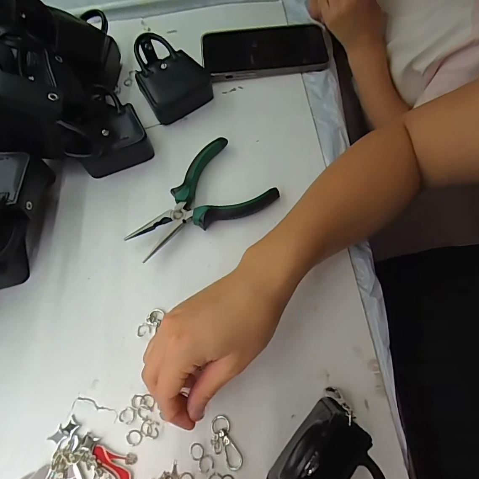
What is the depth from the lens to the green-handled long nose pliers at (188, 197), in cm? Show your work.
Edge pixels: (125, 240), (279, 191)
True span across the line of sight ≈ 17.2 cm
Span in pixels = √((279 - 125)² + (240 - 191)²) = 162 px
Focal length ≈ 330 px
Depth = focal length · true span / span in pixels = 330 · 17.2 / 162 = 35.0 cm
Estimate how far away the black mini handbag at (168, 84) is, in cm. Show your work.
Edge pixels: (143, 33), (190, 113)
True span across the line of sight ≈ 11.3 cm
Span in pixels = √((190 - 143)² + (113 - 33)²) = 93 px
Depth = focal length · true span / span in pixels = 330 · 11.3 / 93 = 40.1 cm
